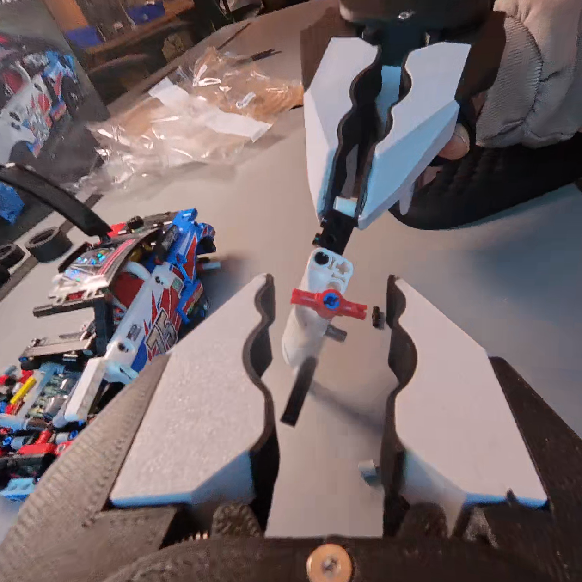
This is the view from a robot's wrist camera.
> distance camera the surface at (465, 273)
about 0.260 m
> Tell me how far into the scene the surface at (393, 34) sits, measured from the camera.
about 0.180 m
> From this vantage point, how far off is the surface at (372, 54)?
about 0.169 m
